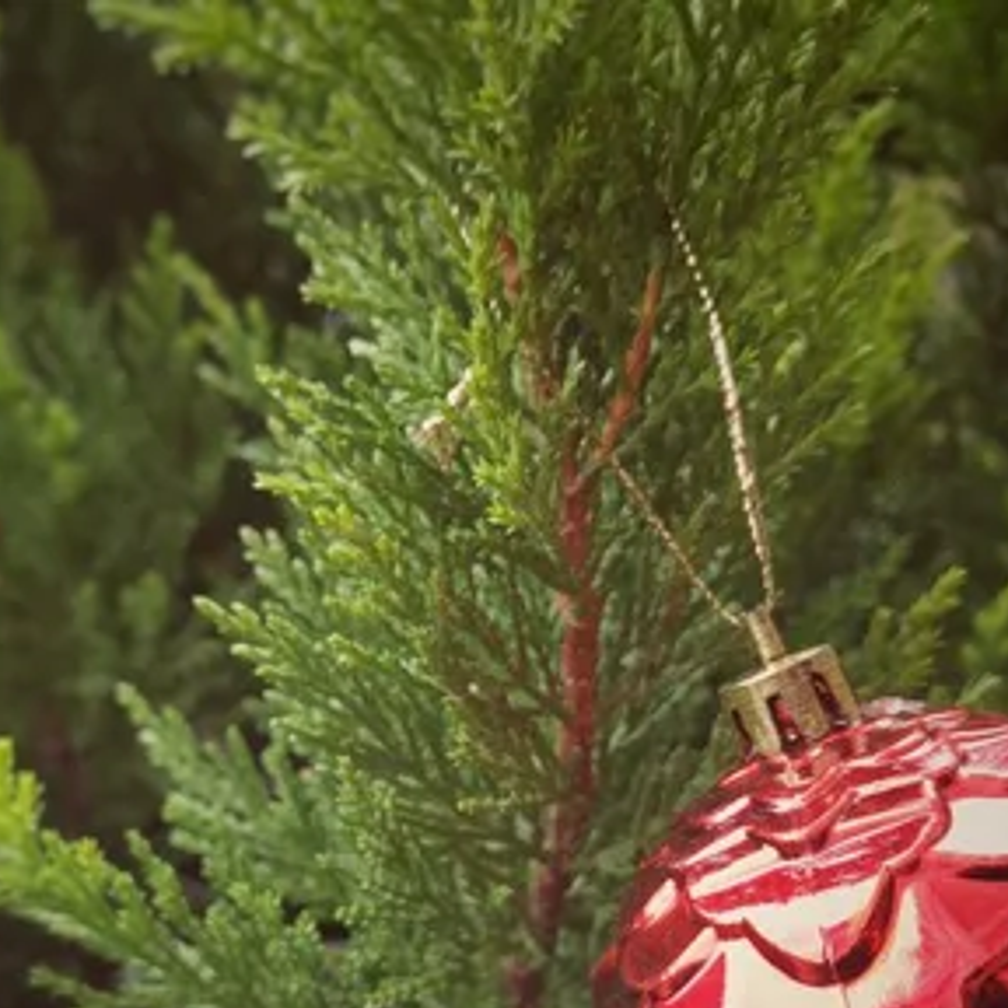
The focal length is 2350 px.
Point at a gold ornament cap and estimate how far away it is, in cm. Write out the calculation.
Location: (785, 694)
Edges: (747, 614), (813, 740)
Span in the image = sqrt((813 - 747)**2 + (740 - 614)**2) = 142 px
Physical span ~ 1.2 cm
Depth = focal length * physical span / span in the image = 2350 * 1.2 / 142 = 19.9 cm
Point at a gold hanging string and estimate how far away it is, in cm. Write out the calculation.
Location: (740, 470)
Edges: (670, 204), (764, 659)
Span in the image = sqrt((764 - 670)**2 + (659 - 204)**2) = 465 px
Physical span ~ 4.1 cm
Depth = focal length * physical span / span in the image = 2350 * 4.1 / 465 = 20.7 cm
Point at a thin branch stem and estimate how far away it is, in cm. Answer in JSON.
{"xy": [572, 659], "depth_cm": 22.6}
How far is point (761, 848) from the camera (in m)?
0.193
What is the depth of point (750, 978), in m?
0.189
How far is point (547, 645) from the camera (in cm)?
22.7
